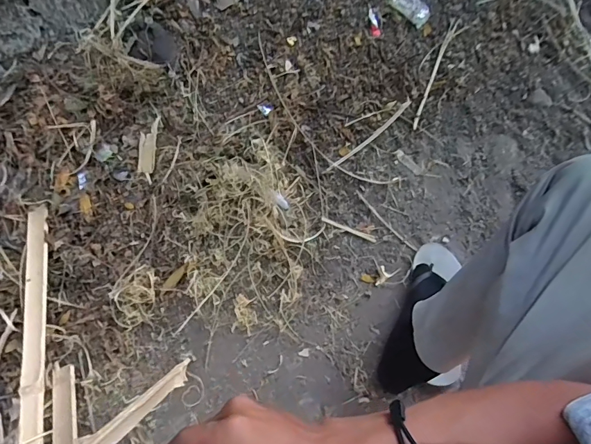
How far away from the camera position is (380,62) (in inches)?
35.72

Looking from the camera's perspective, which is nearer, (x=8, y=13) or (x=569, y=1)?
(x=8, y=13)

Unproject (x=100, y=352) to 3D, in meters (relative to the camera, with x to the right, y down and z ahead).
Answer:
(-0.344, 0.231, 0.710)

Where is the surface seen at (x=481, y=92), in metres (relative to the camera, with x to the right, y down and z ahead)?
(0.436, -0.303, 0.942)

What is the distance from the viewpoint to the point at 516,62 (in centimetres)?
97.7

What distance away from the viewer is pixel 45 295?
0.678 m

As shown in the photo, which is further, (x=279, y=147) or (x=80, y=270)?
(x=279, y=147)

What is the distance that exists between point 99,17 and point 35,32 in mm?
129

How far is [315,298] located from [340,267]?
0.077 meters

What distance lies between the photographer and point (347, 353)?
73.2 cm

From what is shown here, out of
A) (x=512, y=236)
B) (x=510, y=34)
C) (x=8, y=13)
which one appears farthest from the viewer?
(x=510, y=34)

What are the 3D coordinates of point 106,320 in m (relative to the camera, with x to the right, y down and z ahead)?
(-0.341, 0.178, 0.725)

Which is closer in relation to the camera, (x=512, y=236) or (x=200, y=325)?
(x=512, y=236)

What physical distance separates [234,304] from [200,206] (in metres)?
0.197

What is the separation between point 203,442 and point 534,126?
37.64 inches

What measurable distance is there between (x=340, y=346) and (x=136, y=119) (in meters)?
0.573

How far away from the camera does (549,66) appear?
3.222 ft

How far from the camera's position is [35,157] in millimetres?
722

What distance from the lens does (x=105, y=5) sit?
81.2cm

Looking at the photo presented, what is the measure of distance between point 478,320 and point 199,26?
2.535 ft

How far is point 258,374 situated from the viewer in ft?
2.353

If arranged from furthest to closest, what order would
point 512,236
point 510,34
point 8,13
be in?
point 510,34 → point 8,13 → point 512,236

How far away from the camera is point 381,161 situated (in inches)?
34.38
